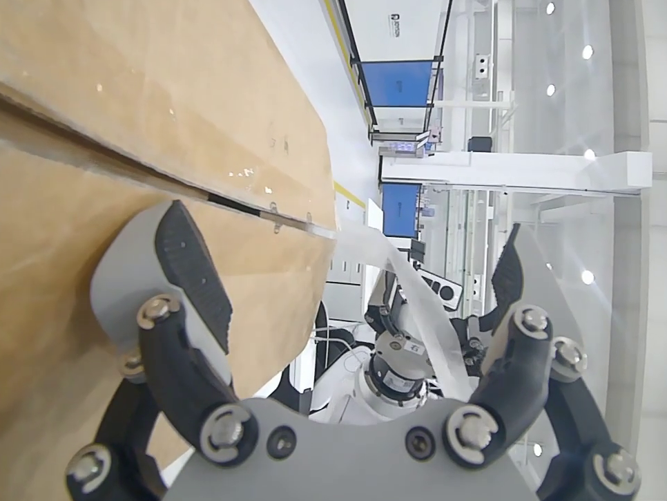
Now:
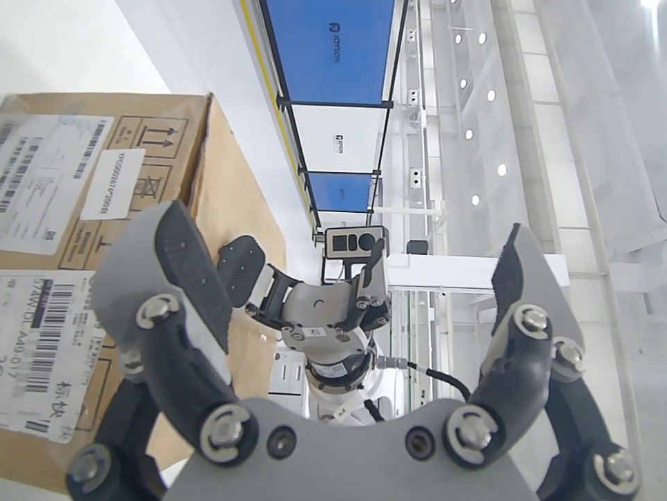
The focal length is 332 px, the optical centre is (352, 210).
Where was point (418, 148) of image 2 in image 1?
[487, 29]
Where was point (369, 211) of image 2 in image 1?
[428, 106]
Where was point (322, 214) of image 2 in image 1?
[377, 110]
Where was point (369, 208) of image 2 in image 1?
[428, 102]
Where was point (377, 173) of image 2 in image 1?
[439, 59]
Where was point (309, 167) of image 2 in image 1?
[362, 57]
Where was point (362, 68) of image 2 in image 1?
out of view
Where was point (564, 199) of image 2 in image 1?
[661, 86]
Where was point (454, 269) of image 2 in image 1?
[519, 168]
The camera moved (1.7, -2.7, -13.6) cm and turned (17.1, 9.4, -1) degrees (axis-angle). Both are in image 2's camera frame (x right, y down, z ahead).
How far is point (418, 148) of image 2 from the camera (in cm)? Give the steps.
In image 1: (487, 29)
Lens distortion: small
Corrected for the turn = (487, 29) rotated by (-17.1, -9.4, 1) degrees = (418, 149)
Shift in y = 149 - 148 = 1 px, too small to triangulate
Depth ≈ 686.0 cm
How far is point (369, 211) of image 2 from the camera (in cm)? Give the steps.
In image 1: (428, 106)
Lens distortion: small
Corrected for the turn = (428, 106) rotated by (-17.1, -9.4, 1) degrees = (371, 210)
Shift in x = 371 - 369 = 2 px, too small to triangulate
Depth ≈ 543.2 cm
